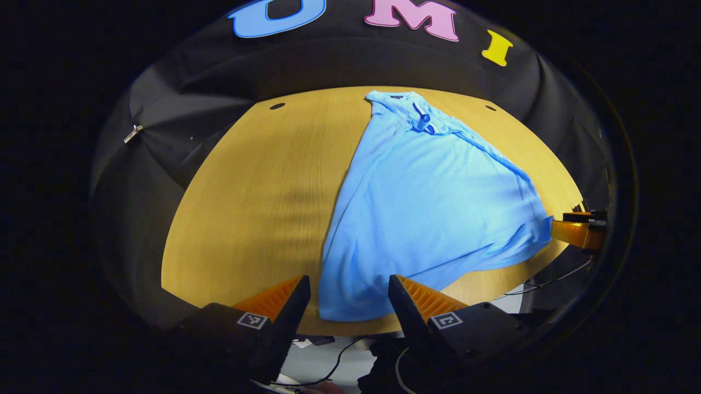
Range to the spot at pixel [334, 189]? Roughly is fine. 0.24 m.
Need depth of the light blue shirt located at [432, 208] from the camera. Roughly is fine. 0.20 m.
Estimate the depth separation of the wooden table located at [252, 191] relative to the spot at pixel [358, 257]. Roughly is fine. 0.07 m.
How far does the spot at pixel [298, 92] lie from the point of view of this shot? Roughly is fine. 0.54 m.
